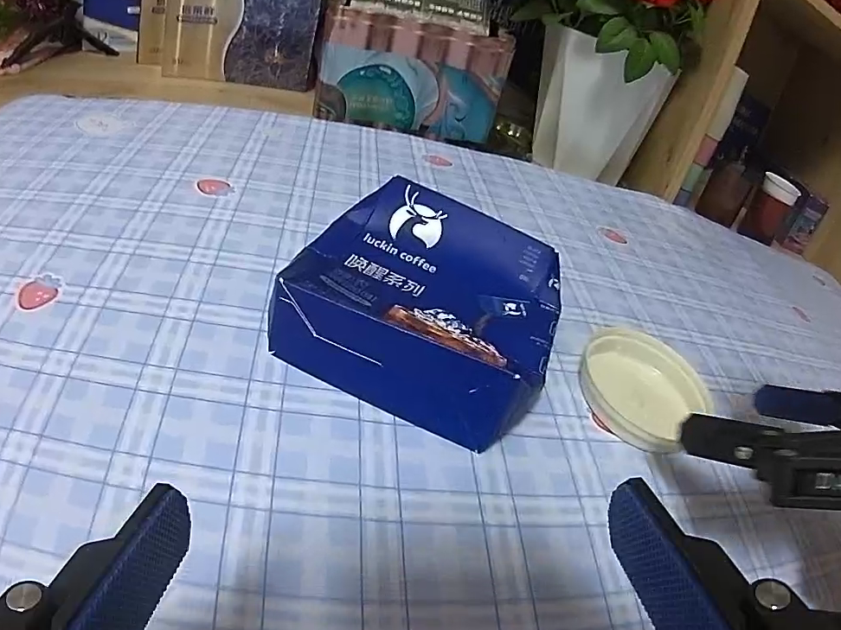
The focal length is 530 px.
Operator: For the lid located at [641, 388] to end up horizontally centred in the image, which way sideways does it need to move?
Robot: left
Operator: Please state how far the blue luckin coffee box located at [420, 307] has to travel left/right, up/down and forward/back, in directions relative to the camera, to get to the lid located at [641, 388]. [cm] Roughly is fine.
Robot: right by 14 centimeters / down by 5 centimeters / forward by 2 centimeters
Operator: Does the blue luckin coffee box located at [420, 307] measure less than 21 centimeters in width? Write 1 for yes and 0 for no.
Robot: 1
